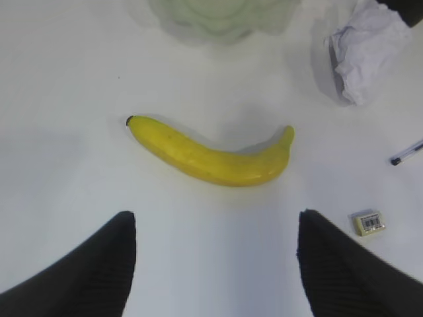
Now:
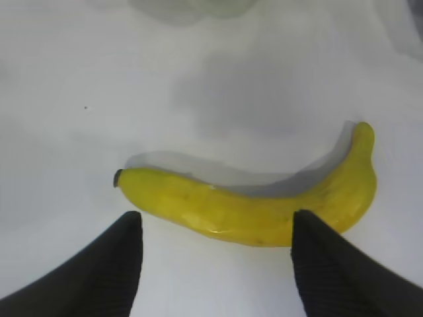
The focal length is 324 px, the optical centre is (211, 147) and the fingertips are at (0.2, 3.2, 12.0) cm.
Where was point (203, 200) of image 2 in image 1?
[179, 141]
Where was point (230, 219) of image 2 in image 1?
[193, 156]
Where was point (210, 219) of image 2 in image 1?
[181, 152]
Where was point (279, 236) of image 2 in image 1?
[220, 171]
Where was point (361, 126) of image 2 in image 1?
[287, 127]
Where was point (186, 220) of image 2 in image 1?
[166, 149]
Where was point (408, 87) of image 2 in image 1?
[321, 113]
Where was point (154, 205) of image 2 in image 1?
[149, 137]
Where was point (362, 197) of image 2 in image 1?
[278, 166]
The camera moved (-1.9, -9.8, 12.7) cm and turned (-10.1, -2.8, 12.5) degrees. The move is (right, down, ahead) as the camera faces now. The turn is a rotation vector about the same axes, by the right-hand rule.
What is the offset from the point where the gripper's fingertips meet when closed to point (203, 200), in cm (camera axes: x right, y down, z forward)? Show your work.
Same point in image 1: (179, 141)
Lens distortion: small
Corrected for the turn = (179, 141) rotated by (10.1, 2.8, -12.5) degrees = (188, 89)
Disparity in y = 89 - 200 = -111 px
Pixels from centre = 89 - 147 = -58 px
Depth = (focal length × move down - pixels from centre × move ahead) / disparity = (324 × (-9.8) - (-58) × 12.7) / (-111) = (-3175.2 - (-736.6)) / (-111) = -2438.6 / (-111) = 22.0 cm
Right of the camera = (x - centre x) × depth / focal length = (203 - 211) × 22.0 / 324 = -0.5 cm
Down from the camera = (y - centre y) × depth / focal length = (200 - 147) × 22.0 / 324 = 3.6 cm
Offset = (right, down, depth) - fingertips = (-0.5, 3.6, 22.0) - (0.2, 3.2, 12.0) = (-0.7, 0.4, 10.0) cm
Between the fingers? no
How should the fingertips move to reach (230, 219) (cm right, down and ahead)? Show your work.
Same point in image 1: (193, 156)
Lens distortion: small
Corrected for the turn = (193, 156) rotated by (10.1, 2.8, -12.5) degrees = (205, 101)
Disparity in y = 101 - 219 = -118 px
Pixels from centre = 101 - 147 = -46 px
Depth = (focal length × move down - pixels from centre × move ahead) / disparity = (324 × (-9.8) - (-46) × 12.7) / (-118) = (-3175.2 - (-584.2)) / (-118) = -2591 / (-118) = 22.0 cm
Right of the camera = (x - centre x) × depth / focal length = (230 - 211) × 22.0 / 324 = 1.3 cm
Down from the camera = (y - centre y) × depth / focal length = (219 - 147) × 22.0 / 324 = 4.9 cm
Offset = (right, down, depth) - fingertips = (1.3, 4.9, 22.0) - (0.2, 3.2, 12.0) = (1.1, 1.7, 10.0) cm
Between the fingers? no
